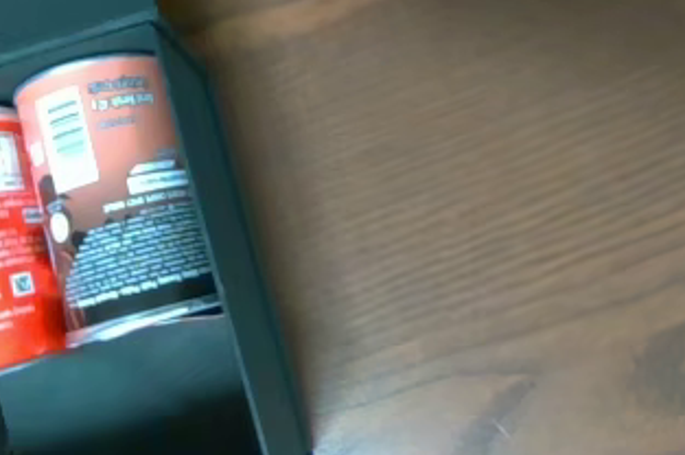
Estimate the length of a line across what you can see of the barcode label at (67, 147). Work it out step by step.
True size ≈ 3.6 cm
Opposite edges: (54, 93), (77, 186)
Size in pixels = √((77 − 54)² + (186 − 93)²) = 96 px
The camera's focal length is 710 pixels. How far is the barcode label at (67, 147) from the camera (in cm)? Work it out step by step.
Distance = focal length × true size ÷ size in pixels = 710 × 3.6 ÷ 96 = 26.6 cm
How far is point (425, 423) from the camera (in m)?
0.313
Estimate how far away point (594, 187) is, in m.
0.321
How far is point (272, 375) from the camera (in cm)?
27.5
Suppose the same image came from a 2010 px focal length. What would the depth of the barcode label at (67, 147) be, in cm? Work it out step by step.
Distance = focal length × true size ÷ size in pixels = 2010 × 3.6 ÷ 96 = 75.4 cm
